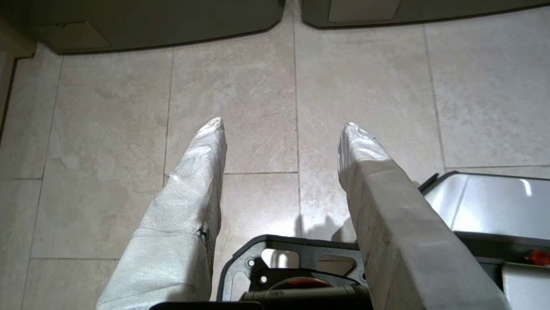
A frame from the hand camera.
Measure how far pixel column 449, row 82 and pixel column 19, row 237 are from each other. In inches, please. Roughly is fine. 46 inches.
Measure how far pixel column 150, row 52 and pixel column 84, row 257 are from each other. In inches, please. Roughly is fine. 23 inches.
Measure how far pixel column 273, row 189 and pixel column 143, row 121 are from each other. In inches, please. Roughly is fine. 16 inches.
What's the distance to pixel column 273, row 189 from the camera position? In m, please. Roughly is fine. 0.84 meters.
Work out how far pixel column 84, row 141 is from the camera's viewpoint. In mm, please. 925 millimeters.
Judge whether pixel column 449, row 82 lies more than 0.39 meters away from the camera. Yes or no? Yes.
